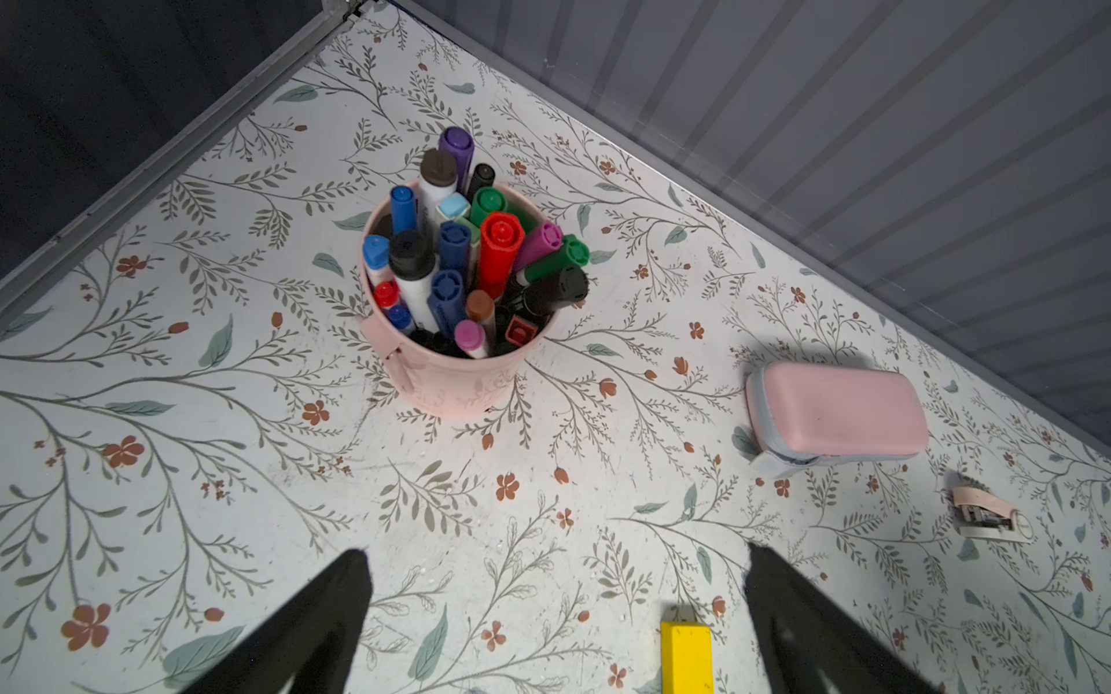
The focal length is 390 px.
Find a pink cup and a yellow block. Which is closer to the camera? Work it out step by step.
Pink cup: pixel (437, 381), depth ≈ 18.6 cm
Yellow block: pixel (684, 639), depth ≈ 24.6 cm
Depths: 18.6 < 24.6
Answer: pink cup
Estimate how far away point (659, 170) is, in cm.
40.1
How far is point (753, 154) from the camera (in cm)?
40.1
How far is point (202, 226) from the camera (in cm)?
25.2
